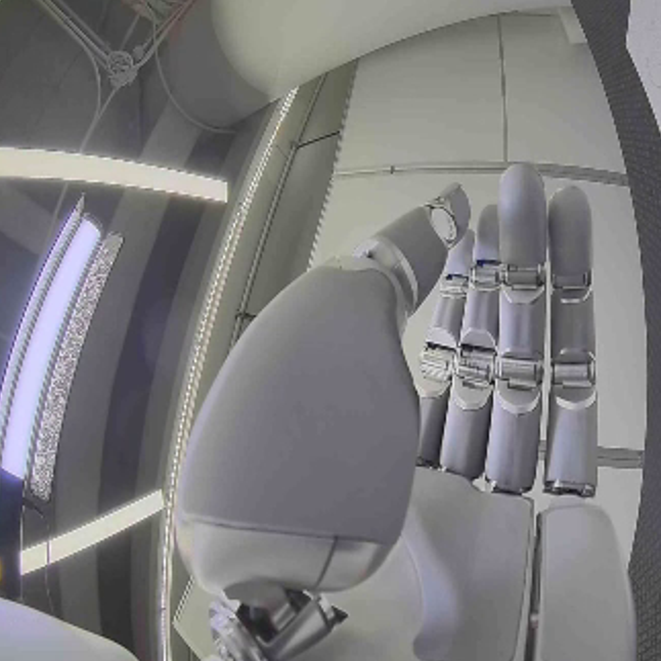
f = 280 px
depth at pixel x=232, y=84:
149.2 cm
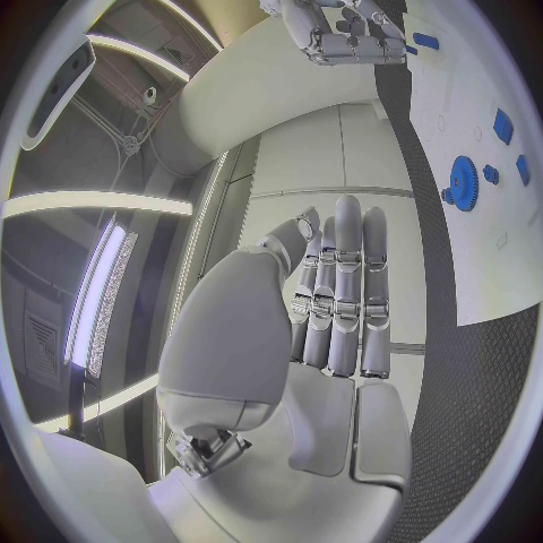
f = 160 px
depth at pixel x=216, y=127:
119.6 cm
